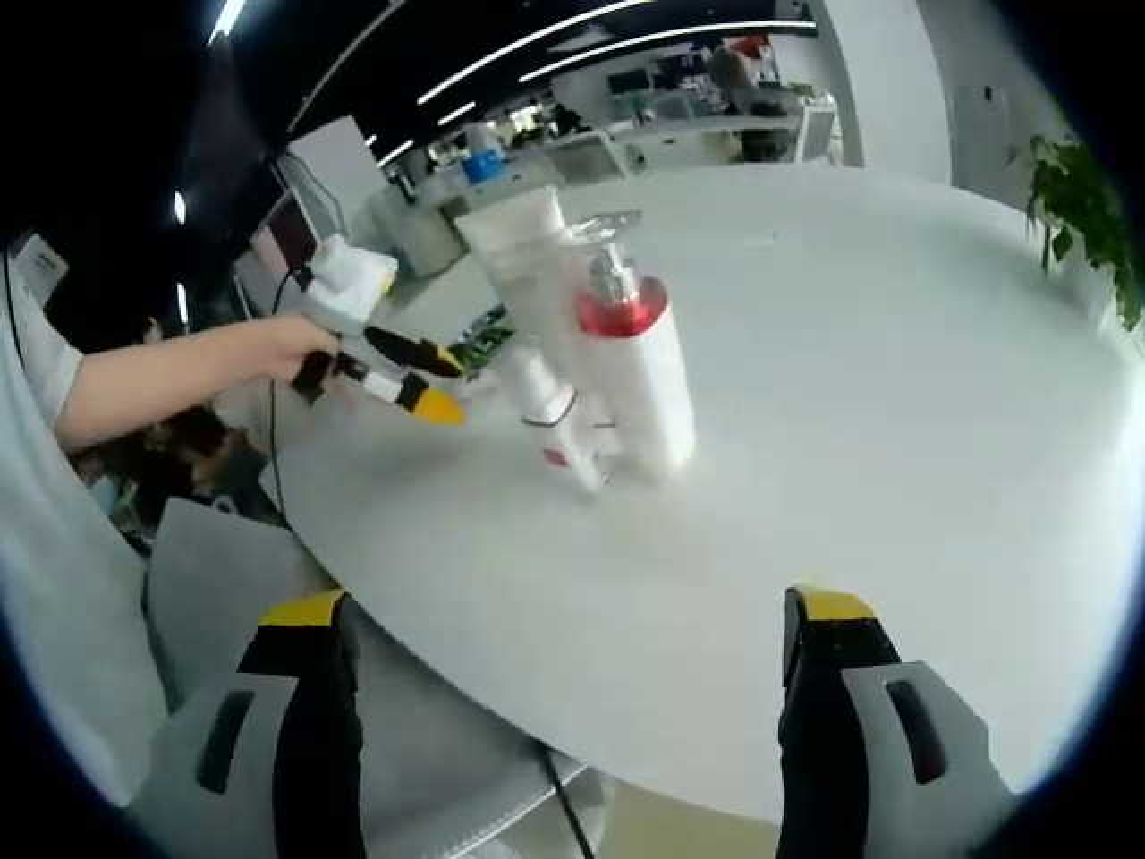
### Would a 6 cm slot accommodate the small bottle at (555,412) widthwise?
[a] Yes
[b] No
a

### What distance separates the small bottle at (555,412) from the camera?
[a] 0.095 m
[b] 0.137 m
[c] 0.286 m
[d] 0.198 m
d

